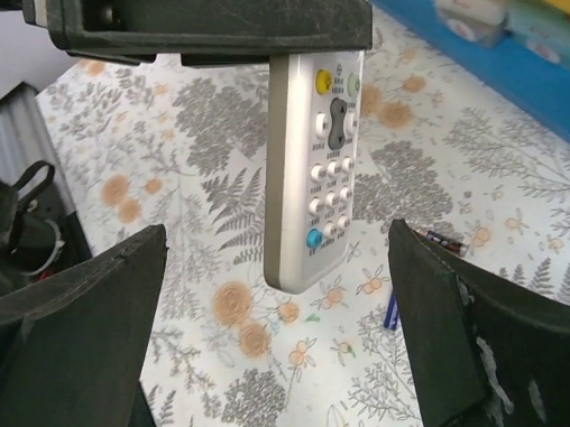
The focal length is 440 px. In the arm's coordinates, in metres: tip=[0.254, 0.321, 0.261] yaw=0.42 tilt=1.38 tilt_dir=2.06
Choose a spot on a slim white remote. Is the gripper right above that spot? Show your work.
Slim white remote: pixel (314, 103)
Spot straight below the gripper: (276, 235)
Error right in the image ≈ 0.021 m
Error up in the image ≈ 0.033 m
Image right, in the arm's axes = (cos(yaw), sin(yaw)) = (cos(0.42), sin(0.42)) = (0.913, 0.408)
Image up, in the arm's axes = (-sin(yaw), cos(yaw)) = (-0.408, 0.913)
Move = error right * image right + error up * image up = 0.021 * (0.913, 0.408) + 0.033 * (-0.408, 0.913) = (0.006, 0.039) m
Target = tip + move = (0.254, 0.321) + (0.006, 0.039) = (0.260, 0.360) m
Length of the move = sqrt(0.006^2 + 0.039^2) = 0.039 m
Lined up (within 0.02 m)? 0.039 >= 0.02, so no
